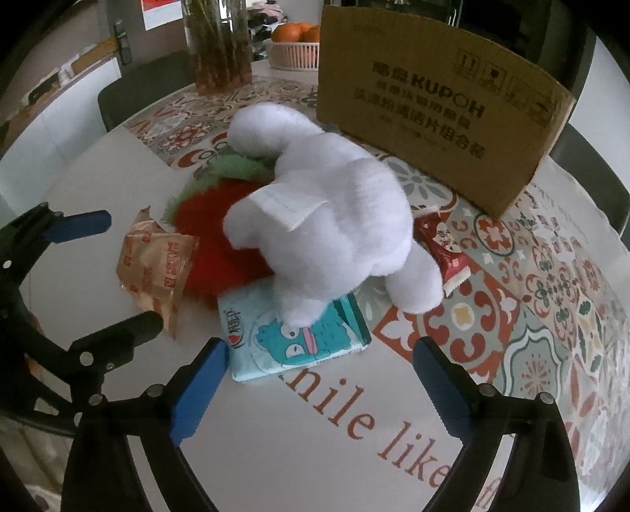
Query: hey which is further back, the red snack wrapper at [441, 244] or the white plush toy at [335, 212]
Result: red snack wrapper
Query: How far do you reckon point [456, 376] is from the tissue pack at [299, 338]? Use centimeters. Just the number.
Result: 7.1
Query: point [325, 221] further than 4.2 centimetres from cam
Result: yes
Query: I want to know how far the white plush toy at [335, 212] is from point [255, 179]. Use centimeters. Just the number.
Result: 6.7
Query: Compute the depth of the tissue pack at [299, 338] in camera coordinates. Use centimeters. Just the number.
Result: 11.1
